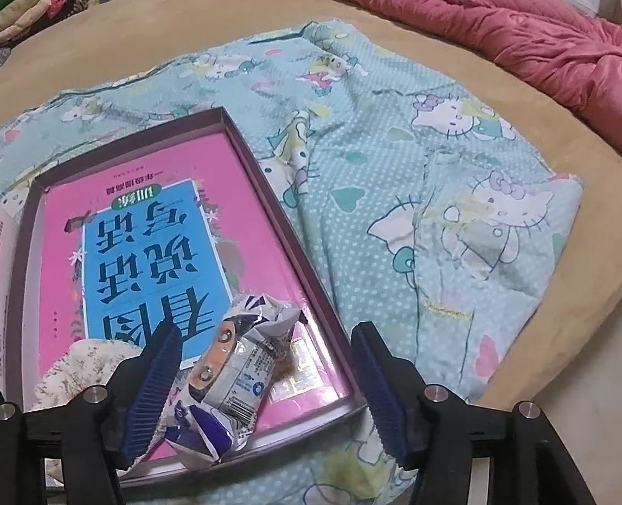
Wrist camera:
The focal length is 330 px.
> What is the distance between the camera and the spot at x=31, y=253? Tell me briefly.
23.2 centimeters.
> Can you see the tray? Reply YES or NO.
YES
